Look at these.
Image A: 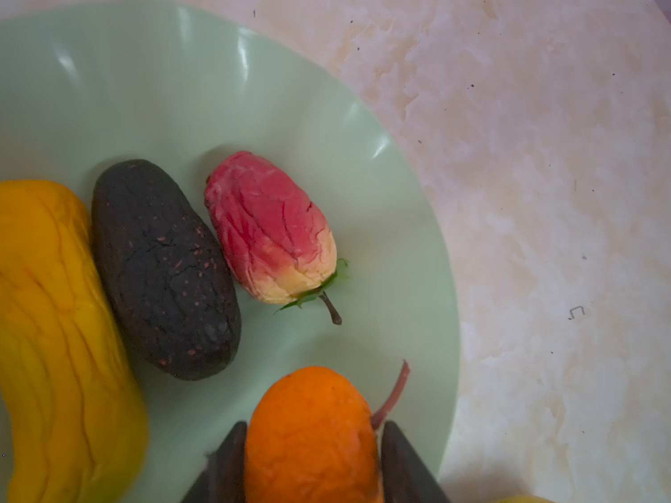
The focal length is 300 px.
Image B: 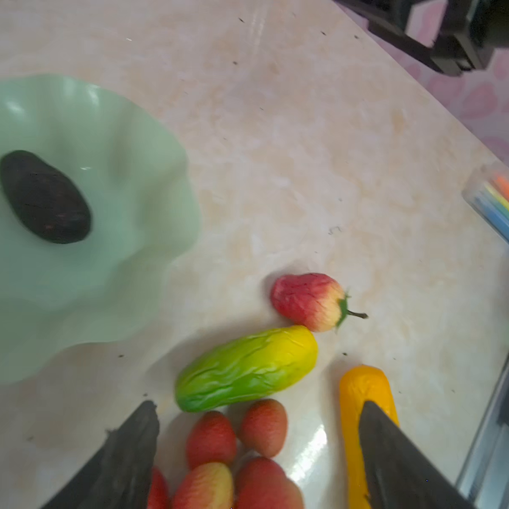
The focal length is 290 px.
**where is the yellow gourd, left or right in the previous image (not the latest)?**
left

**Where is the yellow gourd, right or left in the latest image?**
right

